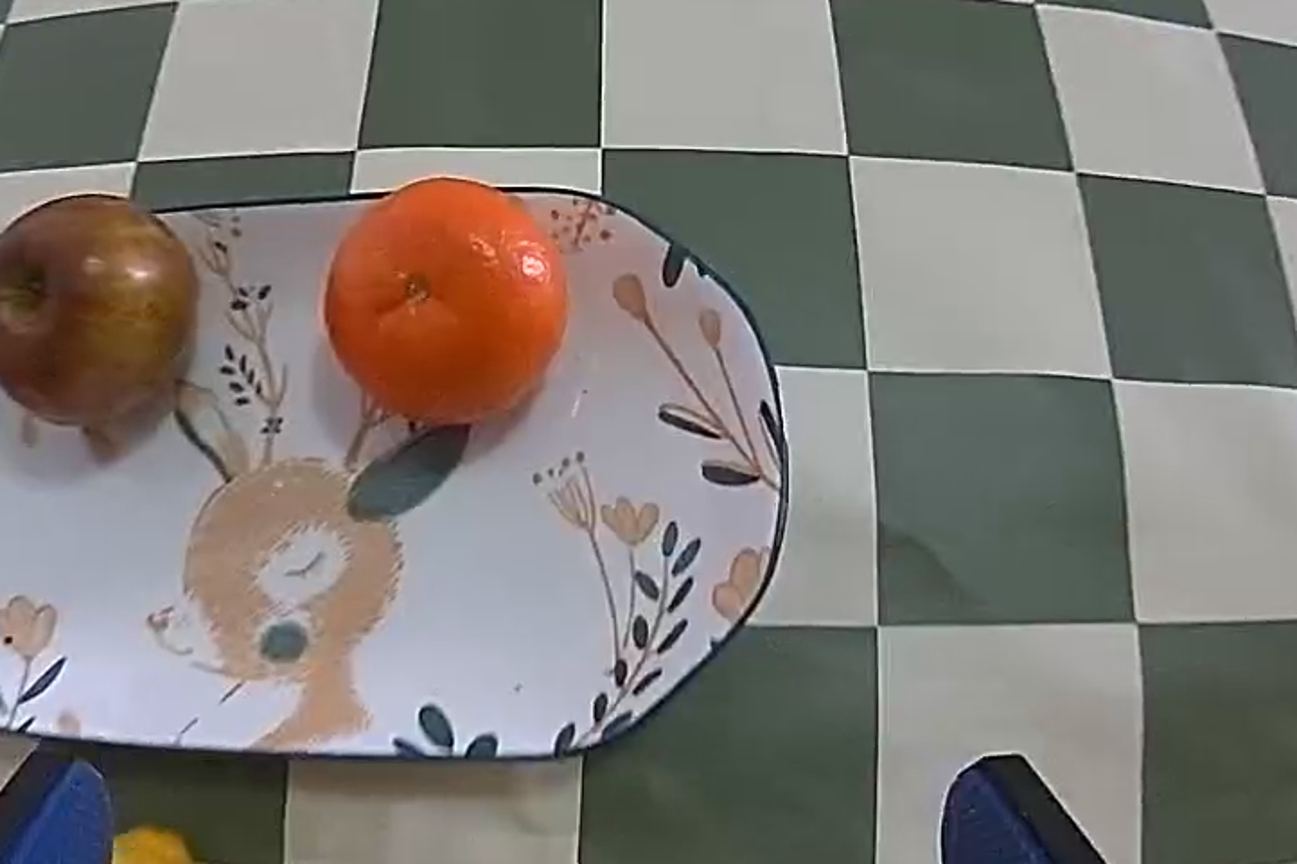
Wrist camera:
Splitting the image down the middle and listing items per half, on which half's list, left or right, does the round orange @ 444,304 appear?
Left.
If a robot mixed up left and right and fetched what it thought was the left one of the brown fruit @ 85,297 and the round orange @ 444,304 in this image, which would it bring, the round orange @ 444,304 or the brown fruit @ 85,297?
The round orange.
